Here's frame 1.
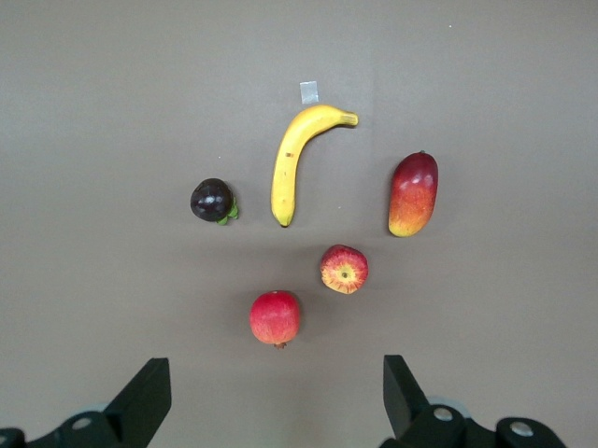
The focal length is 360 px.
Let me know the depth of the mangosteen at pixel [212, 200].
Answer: 19.8 inches
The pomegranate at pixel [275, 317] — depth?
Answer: 20.5 inches
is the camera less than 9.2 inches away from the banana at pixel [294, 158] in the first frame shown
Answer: nope
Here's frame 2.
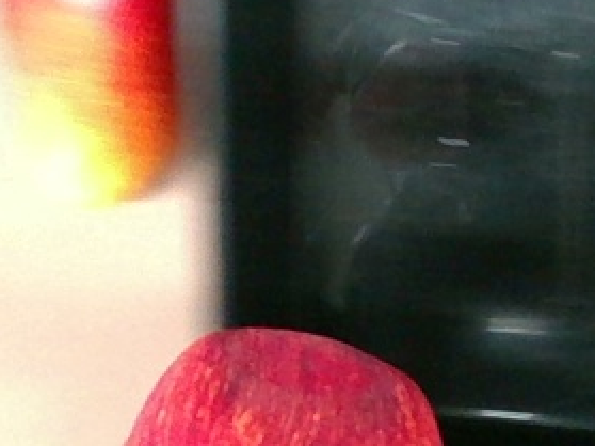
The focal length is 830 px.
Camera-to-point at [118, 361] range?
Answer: 14.2 inches
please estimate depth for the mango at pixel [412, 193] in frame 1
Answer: 19.3 inches
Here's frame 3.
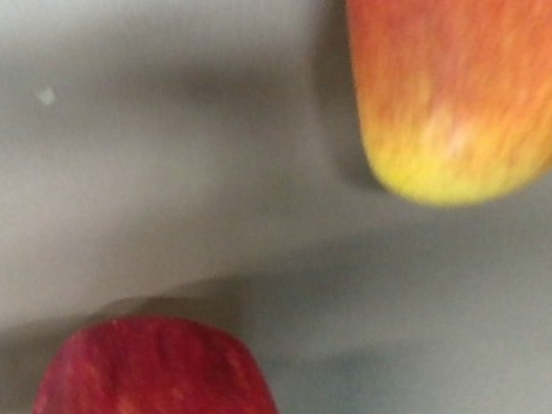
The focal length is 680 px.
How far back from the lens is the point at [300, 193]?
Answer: 7.2 inches
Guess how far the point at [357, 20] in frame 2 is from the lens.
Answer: 11.5 inches
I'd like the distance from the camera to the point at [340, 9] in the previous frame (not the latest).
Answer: 11.4 inches
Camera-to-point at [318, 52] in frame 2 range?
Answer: 11.7 inches
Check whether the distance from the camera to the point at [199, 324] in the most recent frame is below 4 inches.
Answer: nope
